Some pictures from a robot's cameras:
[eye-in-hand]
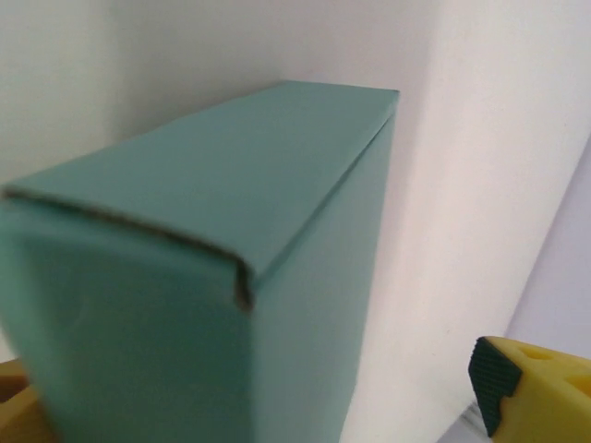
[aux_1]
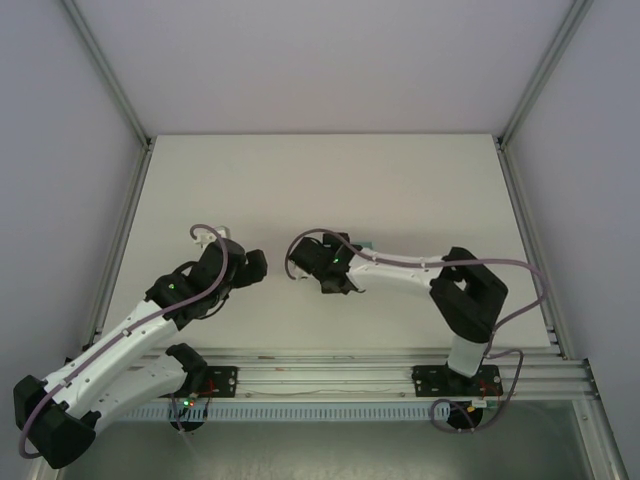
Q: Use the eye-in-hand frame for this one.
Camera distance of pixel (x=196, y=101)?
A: 11.4 cm.
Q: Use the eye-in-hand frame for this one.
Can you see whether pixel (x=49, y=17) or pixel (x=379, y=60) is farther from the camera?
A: Pixel (x=379, y=60).
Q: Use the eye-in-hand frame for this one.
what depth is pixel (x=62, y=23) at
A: 8.6 cm.
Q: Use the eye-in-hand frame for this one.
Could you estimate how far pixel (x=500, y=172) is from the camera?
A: 29.5 cm.
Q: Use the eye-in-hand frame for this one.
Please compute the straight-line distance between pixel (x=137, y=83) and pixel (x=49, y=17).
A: 2.3 cm.
